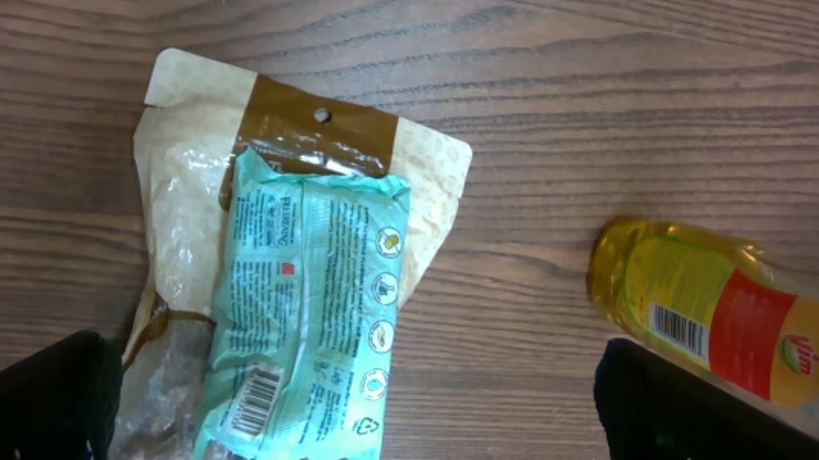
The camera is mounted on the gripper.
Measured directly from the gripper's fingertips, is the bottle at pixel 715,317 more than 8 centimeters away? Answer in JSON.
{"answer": true}
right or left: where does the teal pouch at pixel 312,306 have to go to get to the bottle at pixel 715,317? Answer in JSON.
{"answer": "right"}
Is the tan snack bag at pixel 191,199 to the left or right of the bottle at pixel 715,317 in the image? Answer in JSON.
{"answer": "left"}
